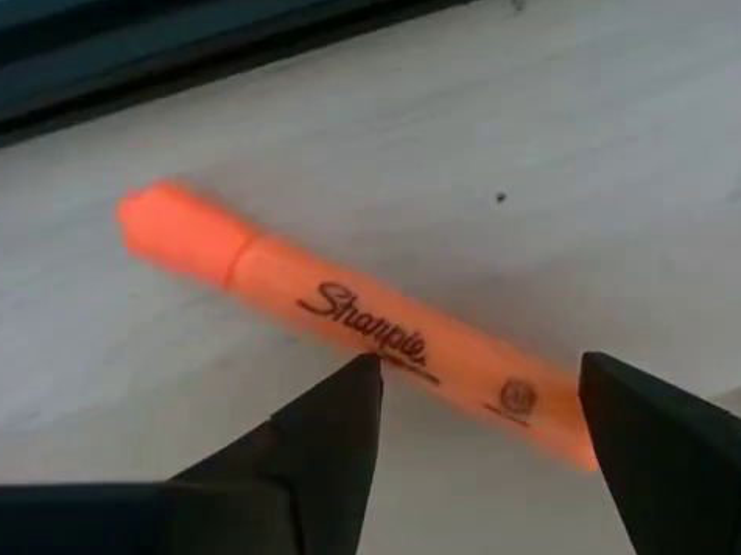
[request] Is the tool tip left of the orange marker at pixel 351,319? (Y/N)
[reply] N
